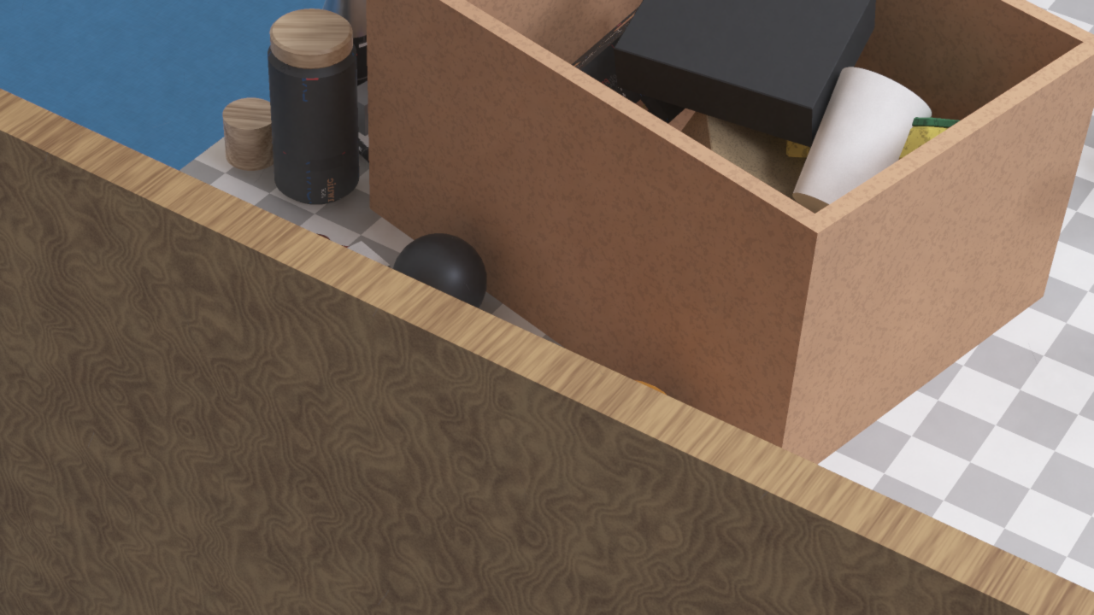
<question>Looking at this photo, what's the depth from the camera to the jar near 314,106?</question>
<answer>About 4.8 feet.</answer>
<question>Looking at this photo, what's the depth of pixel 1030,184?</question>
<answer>About 4.5 feet.</answer>
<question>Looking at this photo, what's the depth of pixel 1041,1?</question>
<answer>About 5.9 feet.</answer>
